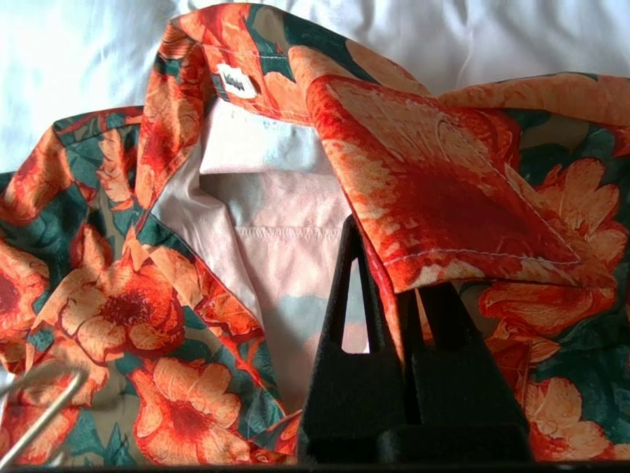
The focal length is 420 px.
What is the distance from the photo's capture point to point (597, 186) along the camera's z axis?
21.6cm

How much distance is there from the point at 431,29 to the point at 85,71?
30.1 centimetres

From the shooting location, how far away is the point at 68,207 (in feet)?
1.234

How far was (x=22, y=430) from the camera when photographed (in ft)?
1.174

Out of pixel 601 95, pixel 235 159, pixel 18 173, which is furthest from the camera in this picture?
pixel 18 173

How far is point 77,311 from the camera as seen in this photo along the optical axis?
35.5cm

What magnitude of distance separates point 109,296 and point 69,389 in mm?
78

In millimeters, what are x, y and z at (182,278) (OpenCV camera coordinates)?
(-97, 31, 322)

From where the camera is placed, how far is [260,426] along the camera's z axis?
0.943ft

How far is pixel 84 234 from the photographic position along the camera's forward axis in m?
0.370

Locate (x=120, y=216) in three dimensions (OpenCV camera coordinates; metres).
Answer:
(-0.159, -0.017, 0.361)

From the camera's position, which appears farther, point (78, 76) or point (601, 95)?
point (78, 76)

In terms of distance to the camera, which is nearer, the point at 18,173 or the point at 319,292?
the point at 319,292

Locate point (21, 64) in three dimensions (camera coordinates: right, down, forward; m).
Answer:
(-0.272, -0.161, 0.414)

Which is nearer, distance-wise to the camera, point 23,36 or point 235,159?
point 235,159

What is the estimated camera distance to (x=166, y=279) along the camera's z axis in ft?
1.114

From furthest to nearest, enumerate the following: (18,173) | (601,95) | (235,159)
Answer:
(18,173) > (235,159) > (601,95)

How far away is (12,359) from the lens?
1.164ft

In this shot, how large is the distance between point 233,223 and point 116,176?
10.9 centimetres

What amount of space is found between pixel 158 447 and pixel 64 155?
245 mm

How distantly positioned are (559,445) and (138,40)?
1.446 ft

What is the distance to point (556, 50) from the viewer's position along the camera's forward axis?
267 millimetres

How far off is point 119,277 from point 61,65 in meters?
0.205
